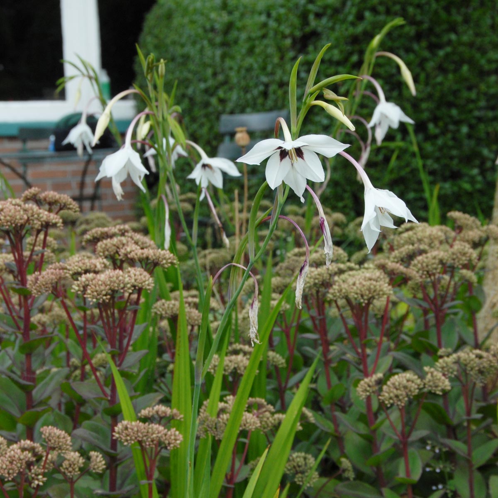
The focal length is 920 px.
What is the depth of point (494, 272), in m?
1.27
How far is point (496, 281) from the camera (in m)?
1.25
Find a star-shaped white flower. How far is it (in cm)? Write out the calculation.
Position in the image: (294, 159)
Opposite edges: (237, 161), (348, 145)
Apparent span = sqrt((348 - 237)^2 + (161 - 145)^2) = 112 px
Physical span: about 8.5 cm
Depth = focal length * physical span / apparent span = 920 * 8.5 / 112 = 69.8 cm
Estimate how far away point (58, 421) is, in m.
0.94
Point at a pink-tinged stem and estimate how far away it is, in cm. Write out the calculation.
Position in the image: (382, 334)
Opposite edges: (372, 374), (389, 296)
Apparent span = sqrt((389 - 372)^2 + (374 - 296)^2) = 80 px
Physical span: about 8.9 cm
Depth = focal length * physical span / apparent span = 920 * 8.9 / 80 = 102.3 cm
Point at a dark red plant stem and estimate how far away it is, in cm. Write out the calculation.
Position in the image: (113, 442)
Opposite edges: (113, 357), (113, 492)
Apparent span = 492 - 357 = 135 px
Physical span: about 13.0 cm
Depth = focal length * physical span / apparent span = 920 * 13.0 / 135 = 88.6 cm
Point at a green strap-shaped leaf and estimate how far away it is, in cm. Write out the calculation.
Position in the image: (294, 97)
Opposite edges: (293, 137), (299, 57)
Apparent span = sqrt((299 - 293)^2 + (137 - 57)^2) = 80 px
Physical span: about 6.0 cm
Depth = focal length * physical span / apparent span = 920 * 6.0 / 80 = 69.0 cm
